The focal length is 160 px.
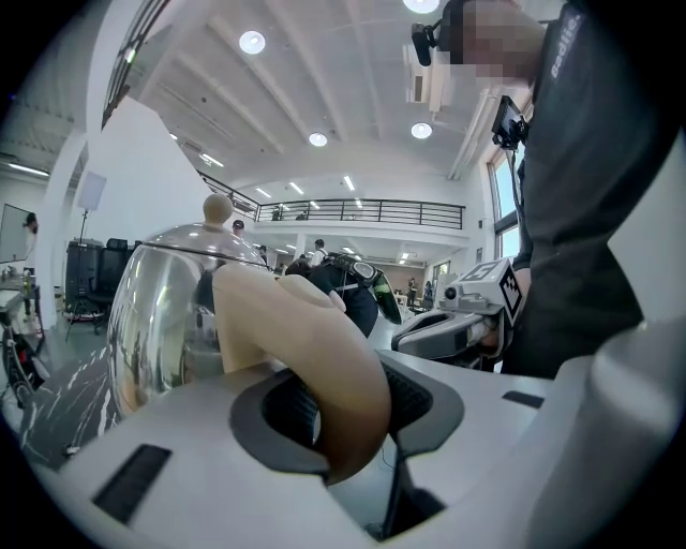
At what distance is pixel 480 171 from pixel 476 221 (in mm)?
1326

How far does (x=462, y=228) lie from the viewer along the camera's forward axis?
4.167 m

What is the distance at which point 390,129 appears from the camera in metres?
4.017

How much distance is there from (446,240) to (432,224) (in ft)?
2.336

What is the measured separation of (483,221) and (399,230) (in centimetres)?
230.3

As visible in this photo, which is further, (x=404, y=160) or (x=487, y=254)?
(x=404, y=160)

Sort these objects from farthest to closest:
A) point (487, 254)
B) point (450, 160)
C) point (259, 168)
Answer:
point (259, 168)
point (450, 160)
point (487, 254)

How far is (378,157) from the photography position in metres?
4.815

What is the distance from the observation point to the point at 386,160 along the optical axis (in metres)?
4.786

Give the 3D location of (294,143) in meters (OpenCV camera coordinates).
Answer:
(-1.895, -5.039, 5.087)

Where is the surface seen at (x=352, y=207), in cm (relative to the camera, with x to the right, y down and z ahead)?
(29.5, -227.3, 529.3)

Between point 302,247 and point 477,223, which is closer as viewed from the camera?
point 477,223

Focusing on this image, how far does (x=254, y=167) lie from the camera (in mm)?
5770

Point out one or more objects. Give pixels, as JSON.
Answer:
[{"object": "beige handle", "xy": [312, 353]}]

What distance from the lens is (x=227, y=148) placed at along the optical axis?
15.862 feet

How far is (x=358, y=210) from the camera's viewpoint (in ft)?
17.115

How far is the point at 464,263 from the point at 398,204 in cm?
274.0

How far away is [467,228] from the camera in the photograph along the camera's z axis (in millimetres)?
3914
